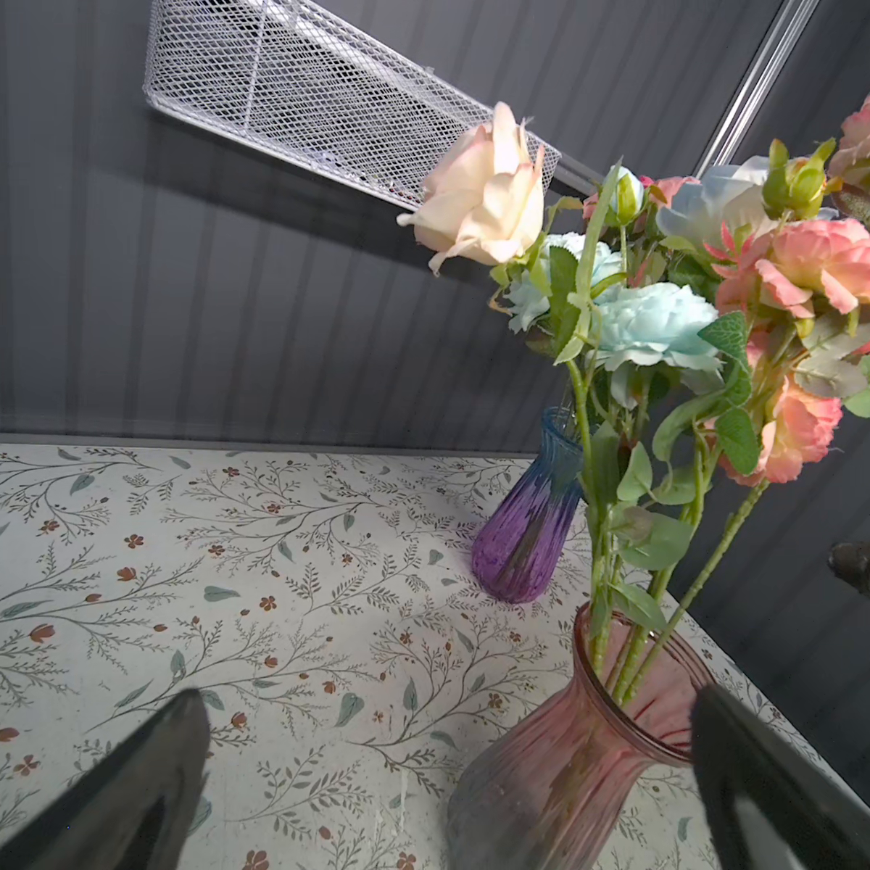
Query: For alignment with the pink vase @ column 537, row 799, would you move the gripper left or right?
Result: right
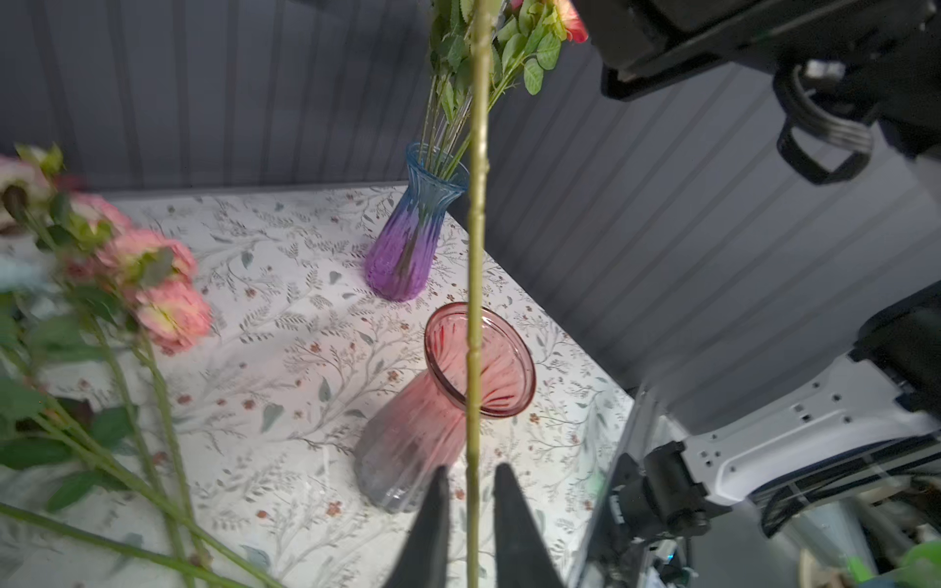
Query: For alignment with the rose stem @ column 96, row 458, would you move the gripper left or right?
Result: left
